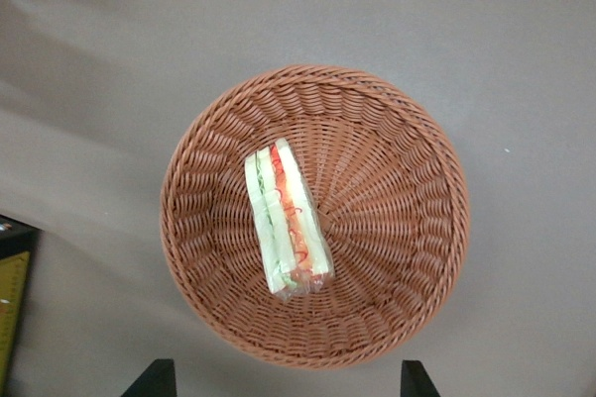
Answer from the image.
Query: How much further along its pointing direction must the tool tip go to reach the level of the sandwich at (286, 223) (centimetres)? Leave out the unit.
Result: 16.3
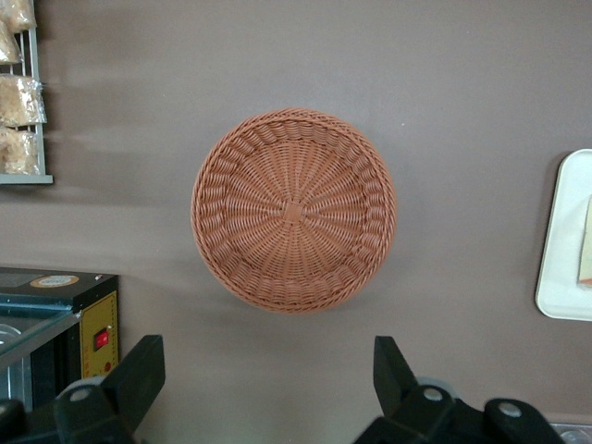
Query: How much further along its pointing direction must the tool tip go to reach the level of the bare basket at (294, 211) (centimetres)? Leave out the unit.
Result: 39.5
